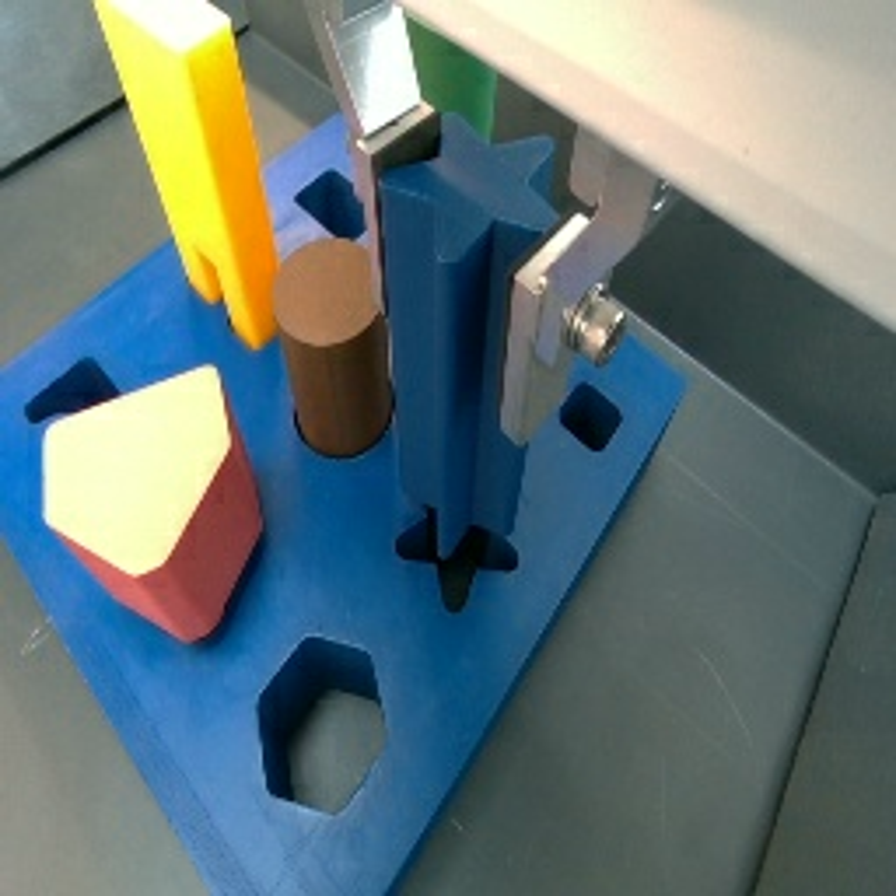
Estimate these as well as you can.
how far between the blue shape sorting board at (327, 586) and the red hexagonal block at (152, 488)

The distance from the blue shape sorting board at (327, 586) to the red hexagonal block at (152, 488) is 6.6 centimetres.

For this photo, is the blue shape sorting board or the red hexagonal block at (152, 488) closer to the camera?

The blue shape sorting board and the red hexagonal block at (152, 488) differ in depth, and the closer of them is the red hexagonal block.

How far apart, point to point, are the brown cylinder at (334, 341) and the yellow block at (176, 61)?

As the crow flies, the brown cylinder at (334, 341) to the yellow block at (176, 61) is 7.9 centimetres.

